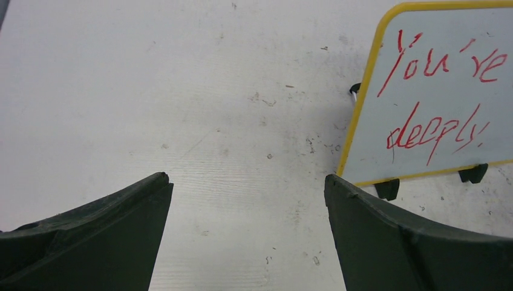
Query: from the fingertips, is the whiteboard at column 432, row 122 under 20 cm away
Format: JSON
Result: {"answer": false}
